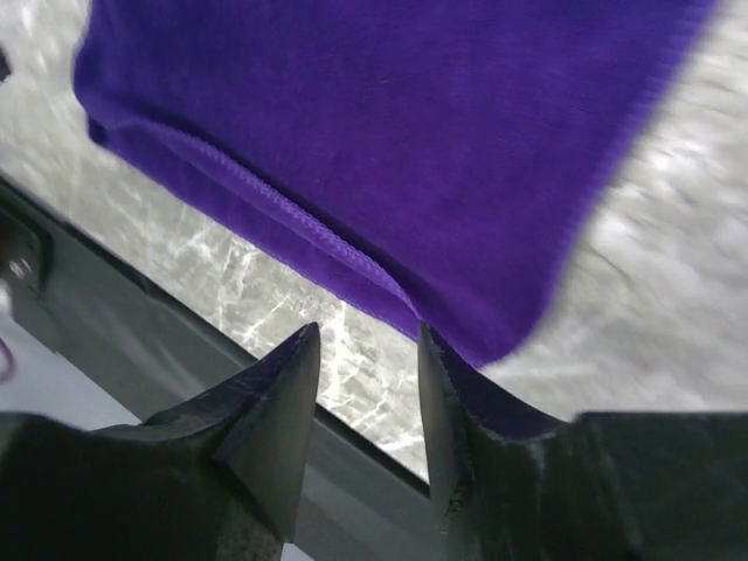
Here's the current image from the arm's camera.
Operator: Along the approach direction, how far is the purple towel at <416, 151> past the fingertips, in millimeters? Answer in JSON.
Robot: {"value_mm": 93}
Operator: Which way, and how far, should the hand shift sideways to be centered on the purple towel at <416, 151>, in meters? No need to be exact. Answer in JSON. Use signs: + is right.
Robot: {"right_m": 0.02}
